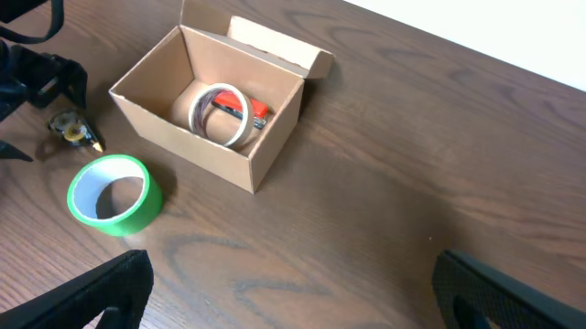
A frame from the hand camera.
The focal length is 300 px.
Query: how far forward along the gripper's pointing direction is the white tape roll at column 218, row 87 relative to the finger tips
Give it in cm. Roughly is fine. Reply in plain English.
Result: The fingertips would draw level with the white tape roll at column 218, row 87 after a forward move of 34 centimetres.
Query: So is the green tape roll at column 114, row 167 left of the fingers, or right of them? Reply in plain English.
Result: For alignment with the green tape roll at column 114, row 167, the direction of travel is left.
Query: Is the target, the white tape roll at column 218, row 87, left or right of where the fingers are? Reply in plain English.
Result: From the hand's current position, the white tape roll at column 218, row 87 is to the left.
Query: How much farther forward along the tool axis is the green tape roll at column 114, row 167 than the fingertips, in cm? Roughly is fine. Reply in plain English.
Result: Projected onto the approach axis, the distance from the fingertips to the green tape roll at column 114, row 167 comes to 26 centimetres.
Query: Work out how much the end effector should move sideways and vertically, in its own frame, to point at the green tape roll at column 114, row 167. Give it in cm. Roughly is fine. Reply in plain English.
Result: The in-plane displacement from the gripper axis to the green tape roll at column 114, row 167 amounts to 22 centimetres left and 9 centimetres down.
